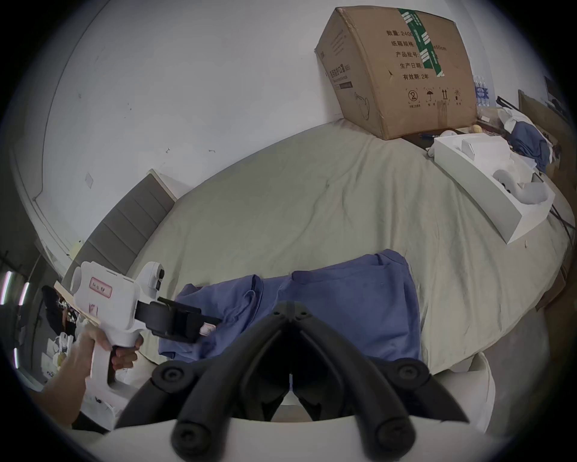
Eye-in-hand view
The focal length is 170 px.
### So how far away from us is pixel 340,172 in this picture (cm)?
42.5 cm.

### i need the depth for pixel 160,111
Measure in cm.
81.9 cm.

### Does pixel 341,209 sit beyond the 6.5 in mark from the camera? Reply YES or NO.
YES.

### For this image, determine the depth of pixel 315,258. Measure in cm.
27.3 cm.

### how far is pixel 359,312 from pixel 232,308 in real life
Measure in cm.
18.7 cm.

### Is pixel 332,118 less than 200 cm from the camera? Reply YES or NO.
YES.

